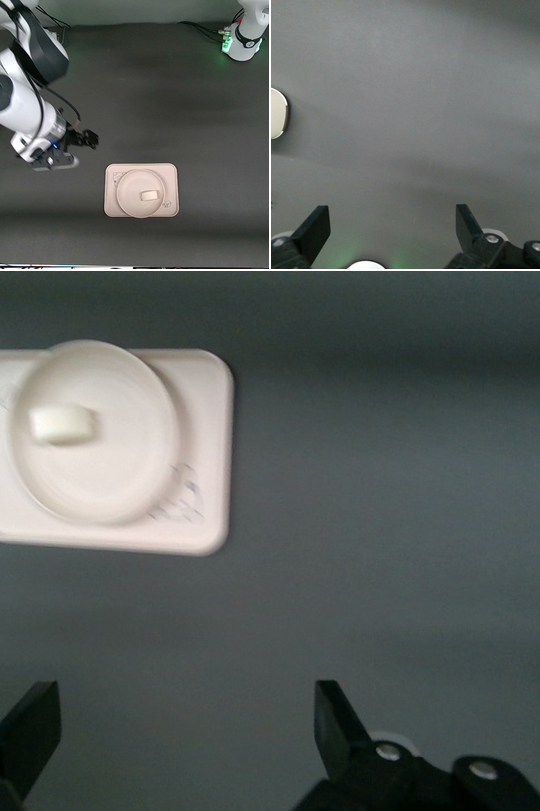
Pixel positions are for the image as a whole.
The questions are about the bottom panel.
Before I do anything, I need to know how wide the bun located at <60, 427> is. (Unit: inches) About 1.7 inches across.
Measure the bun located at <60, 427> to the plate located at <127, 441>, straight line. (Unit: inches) Roughly 2.9 inches.
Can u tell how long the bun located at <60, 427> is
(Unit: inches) 2.9 inches, roughly.
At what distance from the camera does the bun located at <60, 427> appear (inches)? Roughly 19.0 inches.
